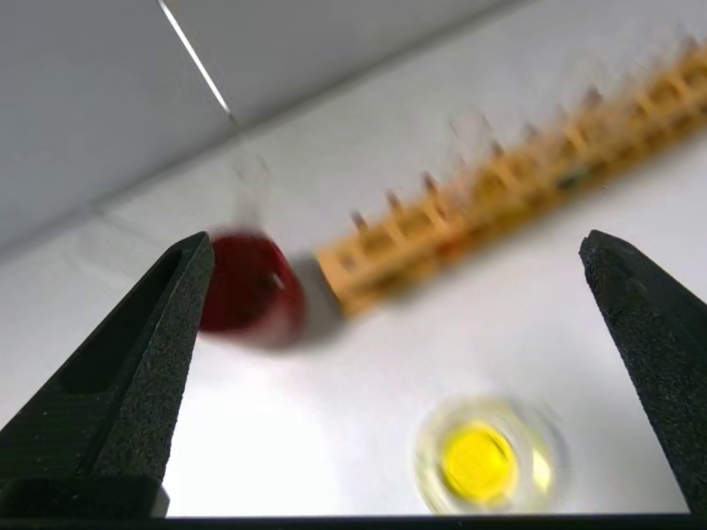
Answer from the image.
Which is more close to camera, point (254, 445) or point (421, 162)? Point (254, 445)
What's the spatial distance between point (254, 445) and point (392, 439) (cm)? No need to be exact. 11 centimeters
I'd like the distance from the camera to point (392, 439). (in cm) No need to be exact. 37 centimeters
What is the depth value of point (653, 212) (cm)? No need to be exact. 40 centimeters
Where along the depth axis is point (300, 299), counting from the camera (cm)? No need to be exact. 38 centimeters
Can you tell how far point (583, 144) is from the camera (cm)? No need to be exact. 33 centimeters
Can you tell how far point (549, 247) is from the camera (cm)? No need to be exact. 40 centimeters
